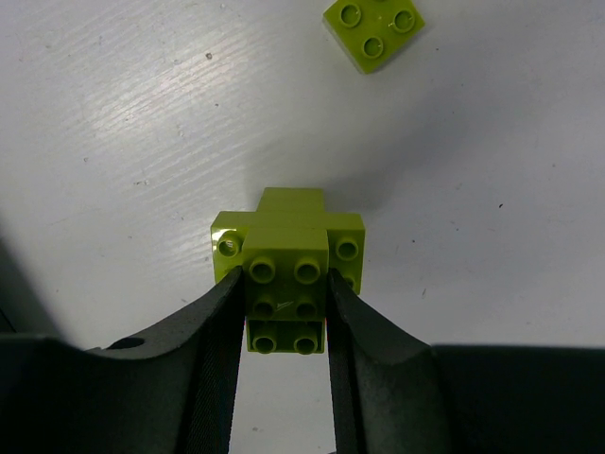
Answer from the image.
The 3D distance between the surface at 129,110 and the surface at 38,74 comes to 1.8 inches.
Taking depth into account, the surface at 322,386 and the surface at 451,303 are 4.1 inches apart.
Measured in 3D, the distance from the surface at 141,171 to the surface at 478,149 is 7.1 inches.
The surface at 84,272 has a depth from the camera of 8.9 inches.
In camera coordinates, the surface at 141,171 has a depth of 7.9 inches.
Checking the surface at 322,386 against the surface at 129,110, the one with less depth is the surface at 129,110.
Looking at the surface at 38,74 and the surface at 451,303, the one further back is the surface at 451,303.
